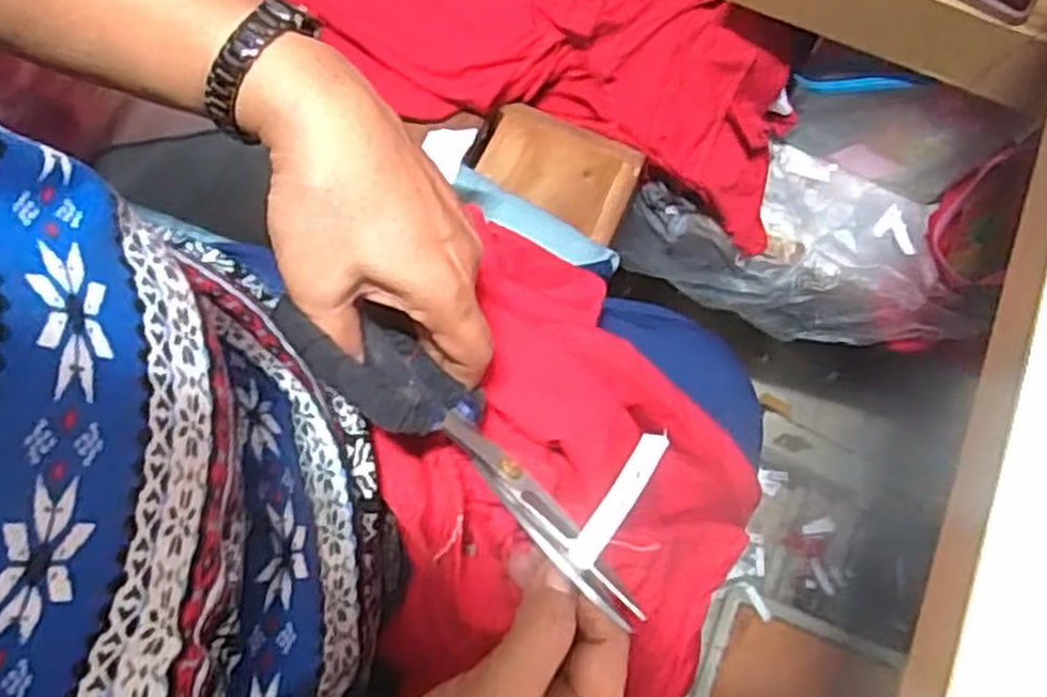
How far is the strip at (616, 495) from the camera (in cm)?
32.8
